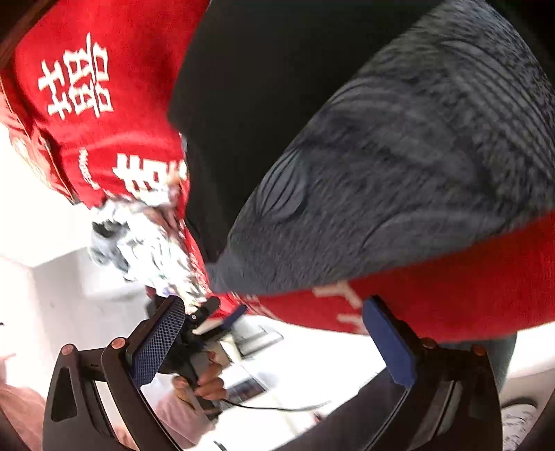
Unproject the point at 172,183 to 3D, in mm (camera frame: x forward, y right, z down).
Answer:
(758, -400, -211)

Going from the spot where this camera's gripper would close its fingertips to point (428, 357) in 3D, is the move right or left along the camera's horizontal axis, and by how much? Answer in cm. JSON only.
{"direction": "right", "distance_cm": 5.9}

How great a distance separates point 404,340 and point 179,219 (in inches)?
35.68

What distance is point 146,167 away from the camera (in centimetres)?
64.3

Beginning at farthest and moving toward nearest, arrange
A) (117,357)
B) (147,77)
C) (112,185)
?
(112,185), (147,77), (117,357)

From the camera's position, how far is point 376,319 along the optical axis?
0.305 ft

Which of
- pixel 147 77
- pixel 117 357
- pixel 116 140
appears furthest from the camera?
pixel 116 140

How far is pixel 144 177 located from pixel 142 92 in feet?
1.211

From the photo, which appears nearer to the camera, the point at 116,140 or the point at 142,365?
the point at 142,365

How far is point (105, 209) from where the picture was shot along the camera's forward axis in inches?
28.84

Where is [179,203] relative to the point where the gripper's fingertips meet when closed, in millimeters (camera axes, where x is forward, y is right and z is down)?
(694, -394, -174)

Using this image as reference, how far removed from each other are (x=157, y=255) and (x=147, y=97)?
2.005ft

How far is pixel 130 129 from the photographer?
45.9 cm

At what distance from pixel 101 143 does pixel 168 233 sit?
17.74 inches

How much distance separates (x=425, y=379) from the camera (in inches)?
1.87

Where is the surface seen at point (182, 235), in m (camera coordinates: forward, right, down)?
(0.843, -0.381, -0.004)

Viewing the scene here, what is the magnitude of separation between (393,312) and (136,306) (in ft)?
13.229

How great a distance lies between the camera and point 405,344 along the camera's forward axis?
66 millimetres

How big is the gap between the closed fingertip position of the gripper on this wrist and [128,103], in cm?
59.4

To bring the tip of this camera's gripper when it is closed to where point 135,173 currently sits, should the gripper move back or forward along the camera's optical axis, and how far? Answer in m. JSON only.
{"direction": "forward", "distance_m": 0.522}

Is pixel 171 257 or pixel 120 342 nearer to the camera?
pixel 120 342

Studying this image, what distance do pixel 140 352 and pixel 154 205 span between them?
2.752ft

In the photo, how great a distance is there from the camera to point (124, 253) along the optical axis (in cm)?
75.4

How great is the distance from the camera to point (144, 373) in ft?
0.209

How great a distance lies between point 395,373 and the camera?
0.229ft

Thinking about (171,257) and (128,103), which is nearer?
(128,103)

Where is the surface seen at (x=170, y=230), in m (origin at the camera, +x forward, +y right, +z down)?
(0.804, -0.424, -0.024)
